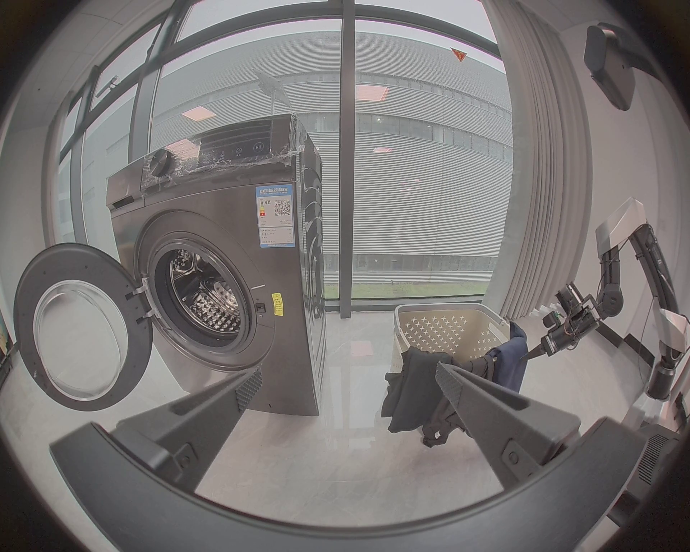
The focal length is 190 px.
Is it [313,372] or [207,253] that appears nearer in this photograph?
[207,253]

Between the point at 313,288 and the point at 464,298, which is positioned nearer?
the point at 313,288

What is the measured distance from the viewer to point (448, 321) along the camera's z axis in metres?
0.635

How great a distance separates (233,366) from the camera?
45.8 cm

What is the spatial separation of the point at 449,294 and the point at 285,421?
1320 mm

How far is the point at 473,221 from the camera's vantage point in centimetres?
107.7

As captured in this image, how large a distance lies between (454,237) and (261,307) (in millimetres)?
1220

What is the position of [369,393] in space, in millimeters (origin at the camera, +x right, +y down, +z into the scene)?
(100, 466, 657)

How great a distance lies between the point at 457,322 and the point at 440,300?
2.130 ft

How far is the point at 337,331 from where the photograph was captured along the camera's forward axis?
3.377 feet

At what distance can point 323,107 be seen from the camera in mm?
805

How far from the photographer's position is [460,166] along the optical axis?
0.934 m

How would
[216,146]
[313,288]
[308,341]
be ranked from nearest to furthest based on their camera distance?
[216,146]
[308,341]
[313,288]

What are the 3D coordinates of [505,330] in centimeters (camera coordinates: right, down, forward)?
(52.0, 17.7, 47.1)

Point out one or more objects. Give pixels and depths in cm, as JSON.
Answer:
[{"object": "perforated steel drum", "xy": [205, 295], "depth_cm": 63.5}]

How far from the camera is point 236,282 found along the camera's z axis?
0.362m

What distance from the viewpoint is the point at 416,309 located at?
2.027 feet

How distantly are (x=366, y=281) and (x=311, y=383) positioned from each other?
0.844 m
